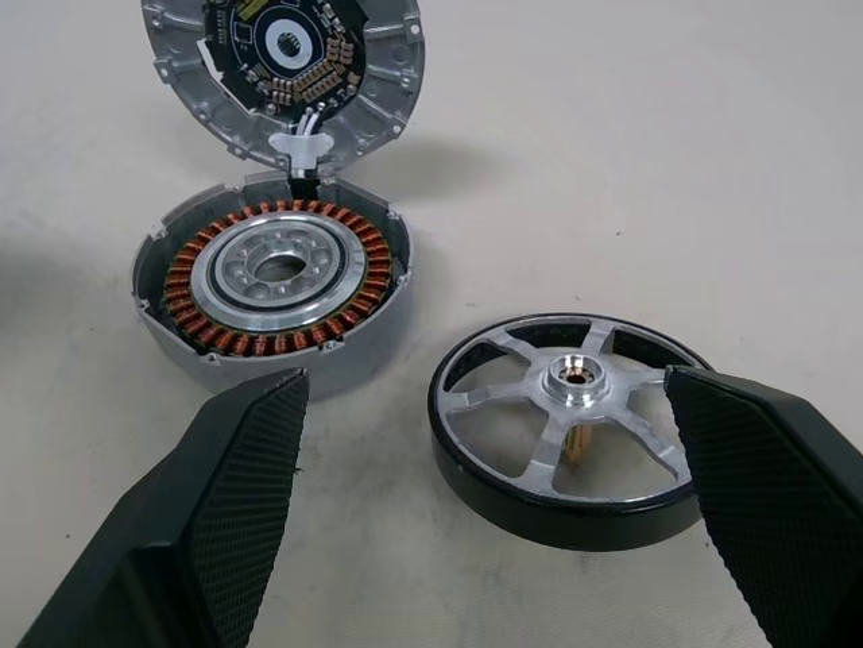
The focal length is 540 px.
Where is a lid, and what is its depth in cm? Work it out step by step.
Pixel: (304, 84)
Opposite edges: (173, 88), (420, 88)
Apparent size = 420 - 173 = 247 px
Actual size ≈ 8.7 cm
Distance from the camera = focal length × actual size / apparent size = 540 × 8.7 / 247 = 19.0 cm
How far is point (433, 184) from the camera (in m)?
0.249
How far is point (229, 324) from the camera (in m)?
0.165
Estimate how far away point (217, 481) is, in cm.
6.4
